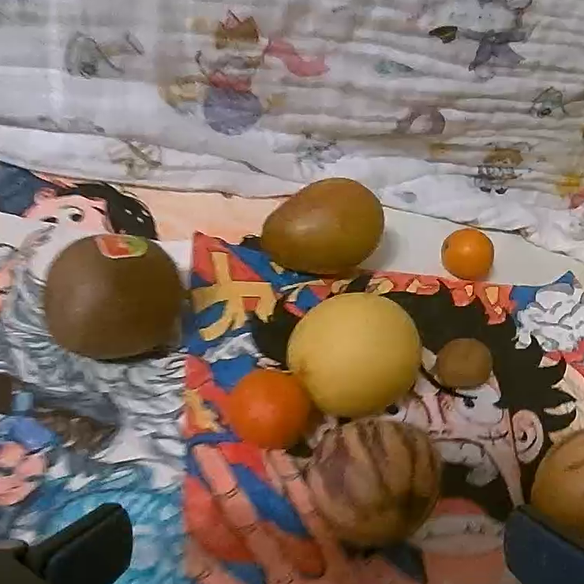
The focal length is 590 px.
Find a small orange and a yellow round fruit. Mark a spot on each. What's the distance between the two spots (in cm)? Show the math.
Small orange: pixel (267, 406), depth ≈ 23.5 cm
Yellow round fruit: pixel (354, 352), depth ≈ 23.9 cm
Offset in the image plane ≈ 4.2 cm
Depth offset = 23.9 - 23.5 = 0.4 cm
Distance = √(offset in the image plane² + depth offset²) = √(4.2² + 0.4²) = 4.2 cm
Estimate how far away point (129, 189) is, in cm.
33.5
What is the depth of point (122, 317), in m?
0.234
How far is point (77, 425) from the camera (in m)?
0.229
